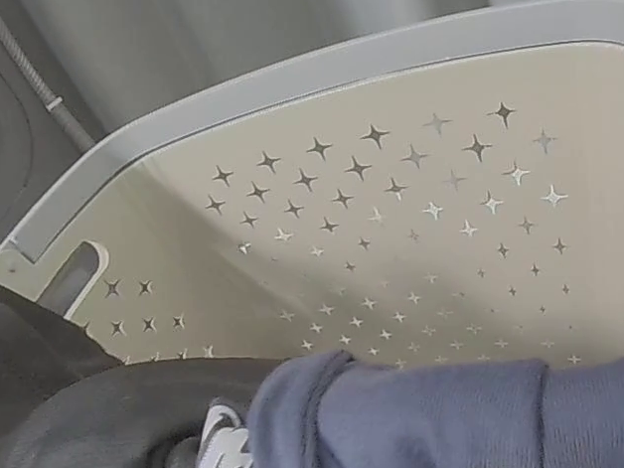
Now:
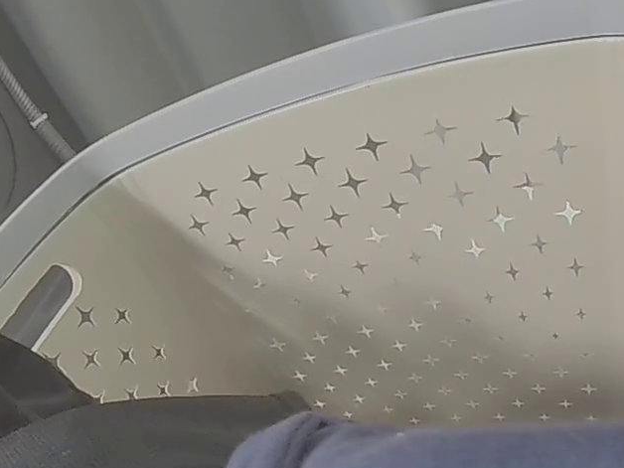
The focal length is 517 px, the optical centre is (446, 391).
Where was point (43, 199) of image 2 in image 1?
[72, 181]
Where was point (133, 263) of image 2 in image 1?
[155, 240]
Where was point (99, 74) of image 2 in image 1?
[112, 58]
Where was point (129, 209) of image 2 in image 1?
[151, 190]
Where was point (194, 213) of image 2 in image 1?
[211, 193]
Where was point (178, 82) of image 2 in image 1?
[187, 67]
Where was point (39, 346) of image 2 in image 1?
[70, 315]
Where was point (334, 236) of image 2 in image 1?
[340, 216]
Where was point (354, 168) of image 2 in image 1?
[359, 155]
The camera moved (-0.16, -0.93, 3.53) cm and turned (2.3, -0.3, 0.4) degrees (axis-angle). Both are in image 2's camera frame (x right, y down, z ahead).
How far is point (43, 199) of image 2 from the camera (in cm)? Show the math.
In image 1: (72, 181)
Lens distortion: too large to triangulate
Estimated depth ≈ 26.2 cm
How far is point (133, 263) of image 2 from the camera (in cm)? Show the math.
In image 1: (155, 240)
Lens distortion: too large to triangulate
Estimated depth ≈ 31.7 cm
